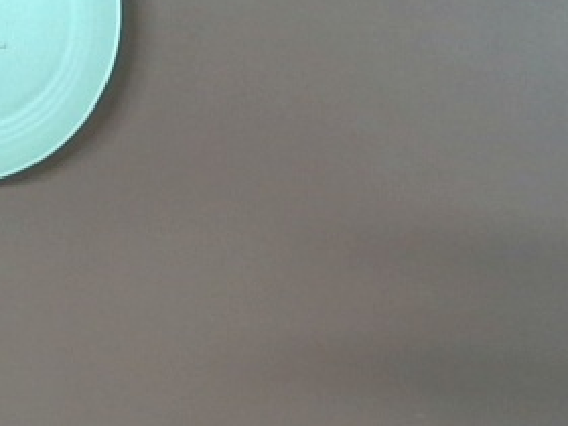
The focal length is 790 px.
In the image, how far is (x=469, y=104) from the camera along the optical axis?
550mm

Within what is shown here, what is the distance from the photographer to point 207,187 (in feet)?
1.785

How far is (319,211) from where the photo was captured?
55.5 centimetres

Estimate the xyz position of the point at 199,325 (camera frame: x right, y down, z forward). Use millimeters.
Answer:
(-62, 82, 563)

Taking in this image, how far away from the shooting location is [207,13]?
52.1 centimetres

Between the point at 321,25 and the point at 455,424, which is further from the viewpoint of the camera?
the point at 455,424

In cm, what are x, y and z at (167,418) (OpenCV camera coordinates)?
(-8.8, 15.5, 57.7)

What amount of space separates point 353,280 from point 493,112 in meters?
0.148

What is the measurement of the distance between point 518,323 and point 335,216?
158mm

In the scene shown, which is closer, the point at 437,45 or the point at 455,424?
the point at 437,45

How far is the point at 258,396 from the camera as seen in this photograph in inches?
22.82

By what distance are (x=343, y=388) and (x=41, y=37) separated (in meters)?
0.327

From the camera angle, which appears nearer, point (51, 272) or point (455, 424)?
point (51, 272)

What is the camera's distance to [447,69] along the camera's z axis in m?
0.544

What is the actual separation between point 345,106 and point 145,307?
0.198 metres

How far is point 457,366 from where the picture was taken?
589 millimetres

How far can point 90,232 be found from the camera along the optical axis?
1.778 feet

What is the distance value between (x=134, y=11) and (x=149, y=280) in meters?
0.184

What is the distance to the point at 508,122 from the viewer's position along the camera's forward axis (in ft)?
1.823

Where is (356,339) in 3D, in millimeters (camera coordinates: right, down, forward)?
(52, 93, 577)

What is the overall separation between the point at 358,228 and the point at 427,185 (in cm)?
5.5
